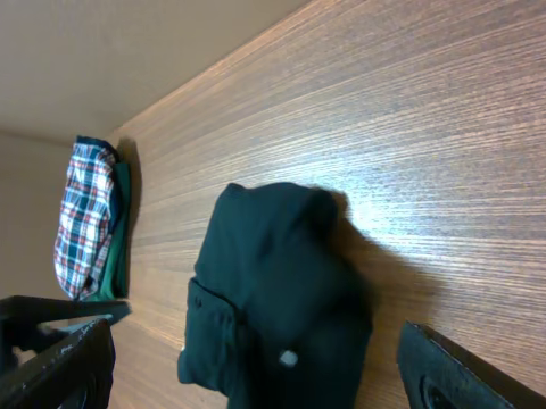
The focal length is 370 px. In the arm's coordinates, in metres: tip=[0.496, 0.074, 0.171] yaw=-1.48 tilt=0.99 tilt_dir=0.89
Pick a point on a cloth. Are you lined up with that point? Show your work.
Cloth: pixel (280, 323)
Spot straight below the gripper: (494, 305)
Gap right in the picture ≈ -0.122 m
Gap up in the picture ≈ -0.017 m
Picture right, in the arm's axes = (cos(yaw), sin(yaw)) = (cos(-1.48), sin(-1.48)) = (0.091, -0.996)
Picture up, in the arm's axes = (-sin(yaw), cos(yaw)) = (0.996, 0.091)
Move = gap right × picture right + gap up × picture up = -0.122 × (0.091, -0.996) + (-0.017) × (0.996, 0.091) = (-0.028, 0.120) m
Target = tip + move = (0.496, 0.074) + (-0.028, 0.120) = (0.468, 0.194) m
Distance to move = √((-0.028)² + 0.120²) = 0.123 m
Lined up (within 0.02 m)? 0.123 ≥ 0.02, so no
